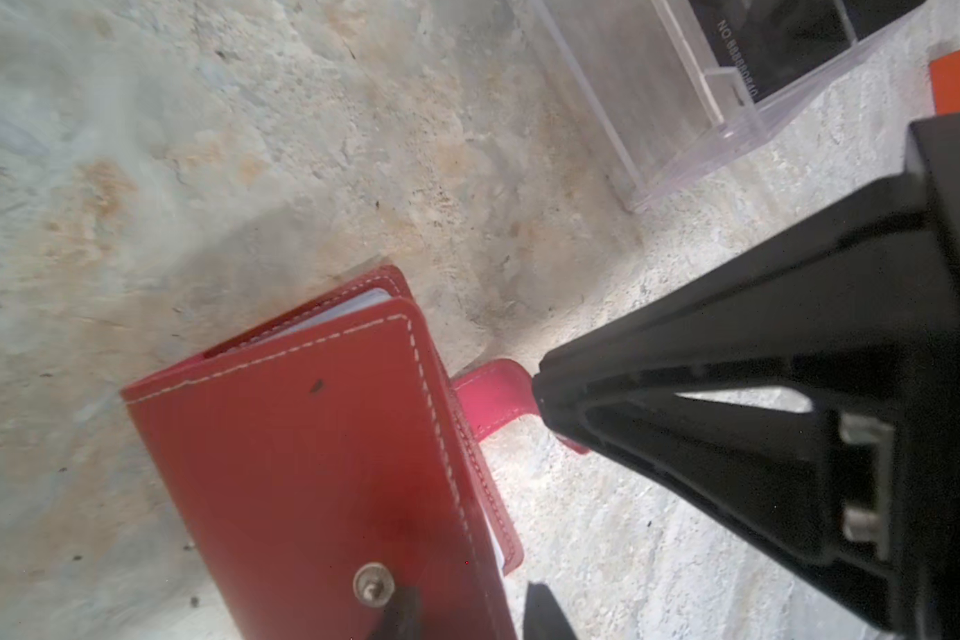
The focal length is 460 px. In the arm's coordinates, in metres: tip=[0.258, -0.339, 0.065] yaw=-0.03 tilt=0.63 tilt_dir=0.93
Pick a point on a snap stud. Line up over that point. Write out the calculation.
Snap stud: at (371, 582)
Spot straight below the gripper: (465, 607)
Error right in the image ~ -0.017 m
Error up in the image ~ 0.004 m
Image right, in the arm's axes = (cos(yaw), sin(yaw)) = (cos(-0.03), sin(-0.03)) = (1.000, -0.030)
Image up, in the arm's axes = (-sin(yaw), cos(yaw)) = (0.030, 1.000)
Move = error right * image right + error up * image up = -0.017 * (1.000, -0.030) + 0.004 * (0.030, 1.000) = (-0.017, 0.005) m
Target = tip + move = (0.258, -0.339) + (-0.017, 0.005) = (0.241, -0.334) m
Distance to move = sqrt((-0.017)**2 + 0.005**2) = 0.018 m
Lined up before the move (within 0.02 m)? 0.018 < 0.02, so yes
